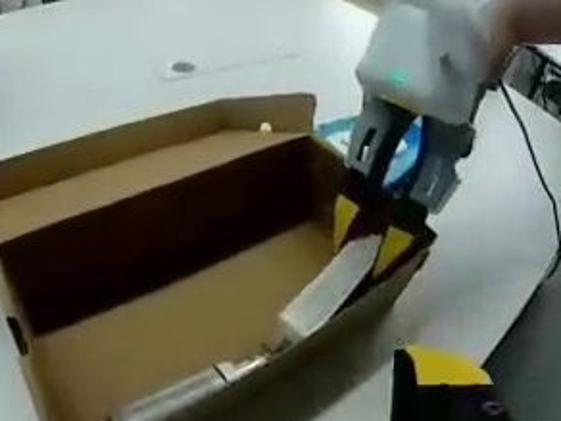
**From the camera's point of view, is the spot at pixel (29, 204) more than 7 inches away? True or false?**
True

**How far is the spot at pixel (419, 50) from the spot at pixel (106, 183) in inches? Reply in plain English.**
~10.6 inches

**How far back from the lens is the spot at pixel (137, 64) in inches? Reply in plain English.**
Roughly 24.7 inches from the viewpoint.

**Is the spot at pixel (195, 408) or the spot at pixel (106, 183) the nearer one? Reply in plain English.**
The spot at pixel (195, 408) is the nearer one.

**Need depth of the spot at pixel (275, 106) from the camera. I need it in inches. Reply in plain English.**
16.3 inches from the camera.

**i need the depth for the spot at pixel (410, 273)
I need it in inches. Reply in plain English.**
12.3 inches, roughly.

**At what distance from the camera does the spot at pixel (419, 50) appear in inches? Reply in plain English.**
About 8.2 inches.

